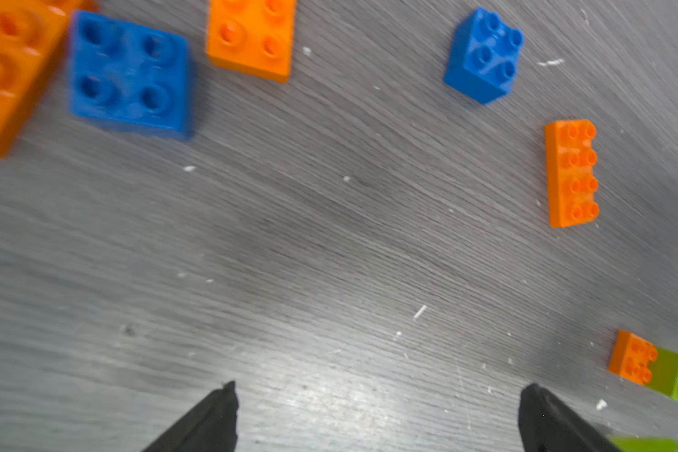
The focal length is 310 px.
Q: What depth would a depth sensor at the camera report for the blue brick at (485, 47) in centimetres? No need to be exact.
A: About 15 cm.
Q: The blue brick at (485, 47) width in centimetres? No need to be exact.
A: That'd be about 4 cm.
